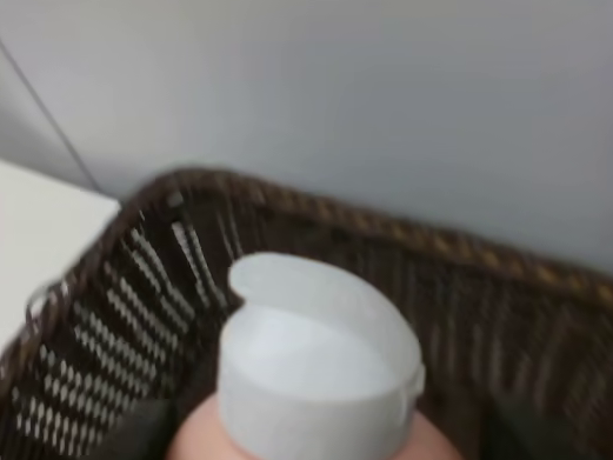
Question: How far from the camera would you say point x=421, y=52 is?
Answer: 360 millimetres from the camera.

Question: Can you measure point x=226, y=130 to point x=370, y=25?
Answer: About 161 millimetres apart.

Question: Point x=226, y=130: more than 200 millimetres from the lens or not? Reply YES or NO.
Answer: YES

Question: Which of point x=370, y=25 and point x=10, y=95 is at the front, depth-wise?
Answer: That would be point x=370, y=25.

Question: Measure point x=10, y=95 to point x=306, y=61, straight line.
Answer: About 306 millimetres, straight-line.

Question: What's the distance to point x=539, y=73 from the camera position?
Answer: About 338 millimetres from the camera.

